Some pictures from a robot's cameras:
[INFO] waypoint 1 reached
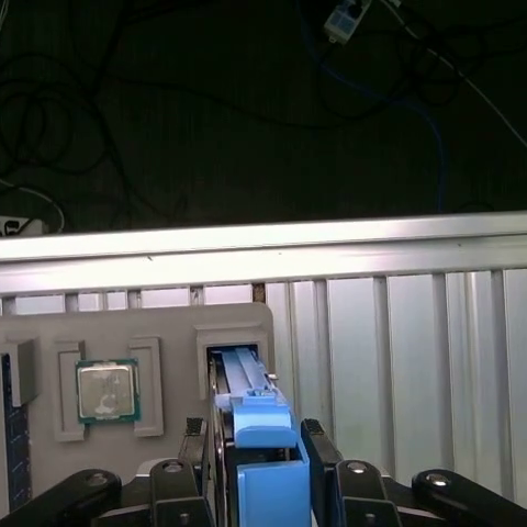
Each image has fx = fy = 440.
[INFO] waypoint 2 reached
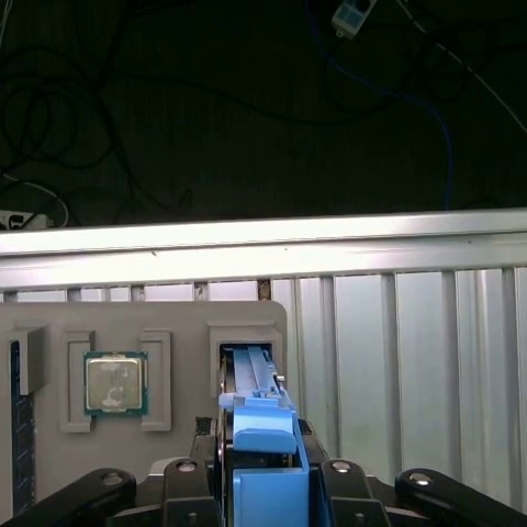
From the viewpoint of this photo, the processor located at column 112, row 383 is 254 millimetres away.
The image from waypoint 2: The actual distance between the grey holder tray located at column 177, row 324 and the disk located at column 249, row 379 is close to 95 millimetres.
